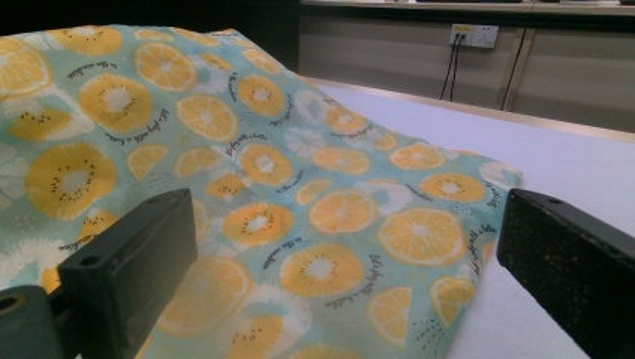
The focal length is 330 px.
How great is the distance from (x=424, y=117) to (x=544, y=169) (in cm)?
14.7

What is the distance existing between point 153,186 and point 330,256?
13.0 centimetres

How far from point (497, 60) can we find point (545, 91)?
221 millimetres

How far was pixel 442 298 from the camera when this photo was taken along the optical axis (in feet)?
0.527

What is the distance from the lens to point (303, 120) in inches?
13.11

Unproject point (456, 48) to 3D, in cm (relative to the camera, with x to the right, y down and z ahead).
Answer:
(59.6, -56.0, 138.9)

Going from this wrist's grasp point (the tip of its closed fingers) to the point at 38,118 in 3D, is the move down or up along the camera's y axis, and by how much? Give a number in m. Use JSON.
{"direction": "up", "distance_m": 0.044}

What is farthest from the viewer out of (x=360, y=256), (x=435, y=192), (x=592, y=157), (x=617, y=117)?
(x=617, y=117)

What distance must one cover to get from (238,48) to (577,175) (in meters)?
0.344

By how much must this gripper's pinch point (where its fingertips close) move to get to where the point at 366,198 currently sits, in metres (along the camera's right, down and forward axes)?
(0.027, 0.008, 0.128)

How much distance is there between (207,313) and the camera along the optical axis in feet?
0.506

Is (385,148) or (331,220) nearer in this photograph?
(331,220)

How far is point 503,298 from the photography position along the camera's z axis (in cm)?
16.8

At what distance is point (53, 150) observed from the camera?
0.660ft

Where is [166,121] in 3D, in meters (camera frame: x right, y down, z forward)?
(-0.115, -0.044, 0.248)

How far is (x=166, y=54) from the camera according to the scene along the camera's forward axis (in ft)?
0.905

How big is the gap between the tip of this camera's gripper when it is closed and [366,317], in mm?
70

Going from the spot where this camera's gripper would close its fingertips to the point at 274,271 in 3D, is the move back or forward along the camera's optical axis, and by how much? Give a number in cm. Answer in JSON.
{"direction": "forward", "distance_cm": 6.5}

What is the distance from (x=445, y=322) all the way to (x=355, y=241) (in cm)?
6.8

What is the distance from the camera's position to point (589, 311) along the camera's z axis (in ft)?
0.212

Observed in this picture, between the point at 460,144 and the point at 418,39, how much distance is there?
4.247 feet

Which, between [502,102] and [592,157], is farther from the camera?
[502,102]

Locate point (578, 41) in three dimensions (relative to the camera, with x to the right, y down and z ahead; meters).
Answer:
(0.939, -0.495, 1.158)

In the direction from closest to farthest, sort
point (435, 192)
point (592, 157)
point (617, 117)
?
point (435, 192)
point (592, 157)
point (617, 117)

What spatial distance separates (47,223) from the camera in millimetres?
191

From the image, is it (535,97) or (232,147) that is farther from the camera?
(535,97)

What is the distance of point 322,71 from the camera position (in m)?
1.842
